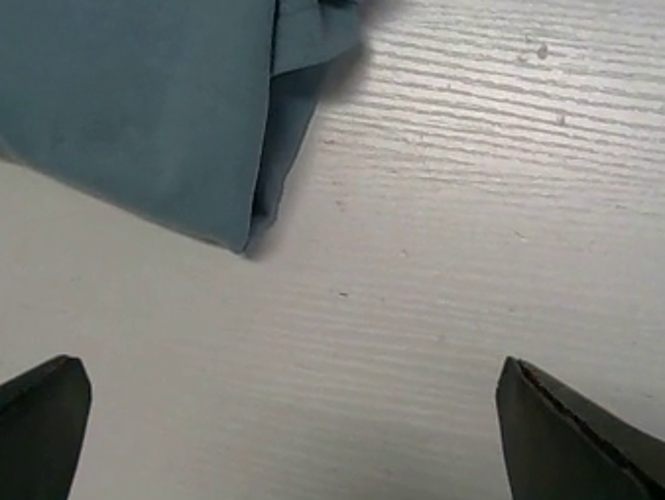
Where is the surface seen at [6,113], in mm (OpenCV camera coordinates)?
(-118, -49, 279)

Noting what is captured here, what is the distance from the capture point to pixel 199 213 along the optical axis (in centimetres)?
26.6

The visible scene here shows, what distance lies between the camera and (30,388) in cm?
12.1

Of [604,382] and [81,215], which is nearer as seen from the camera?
[604,382]

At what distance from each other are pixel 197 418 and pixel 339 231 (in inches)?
3.43

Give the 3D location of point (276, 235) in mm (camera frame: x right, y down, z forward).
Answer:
(-20, -5, 273)

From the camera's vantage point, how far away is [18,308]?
0.993 feet

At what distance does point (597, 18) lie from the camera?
0.800 feet

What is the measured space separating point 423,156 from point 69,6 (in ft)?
0.420

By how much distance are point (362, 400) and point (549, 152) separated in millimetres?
103

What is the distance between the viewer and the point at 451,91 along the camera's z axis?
25.6 cm

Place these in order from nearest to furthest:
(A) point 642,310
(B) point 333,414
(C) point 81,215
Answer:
(A) point 642,310, (B) point 333,414, (C) point 81,215

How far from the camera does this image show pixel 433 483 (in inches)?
10.11

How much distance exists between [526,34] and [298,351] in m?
0.129

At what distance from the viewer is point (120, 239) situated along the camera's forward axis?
290mm

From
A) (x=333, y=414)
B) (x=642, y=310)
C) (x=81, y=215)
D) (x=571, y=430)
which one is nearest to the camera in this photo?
(x=571, y=430)

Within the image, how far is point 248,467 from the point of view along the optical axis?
275 millimetres

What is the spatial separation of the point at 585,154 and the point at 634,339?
0.060 metres

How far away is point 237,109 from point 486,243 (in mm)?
91

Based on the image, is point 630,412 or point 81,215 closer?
point 630,412

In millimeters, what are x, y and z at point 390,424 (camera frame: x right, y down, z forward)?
(20, 60, 261)

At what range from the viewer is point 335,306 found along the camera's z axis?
267 millimetres

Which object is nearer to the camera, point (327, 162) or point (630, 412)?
point (630, 412)
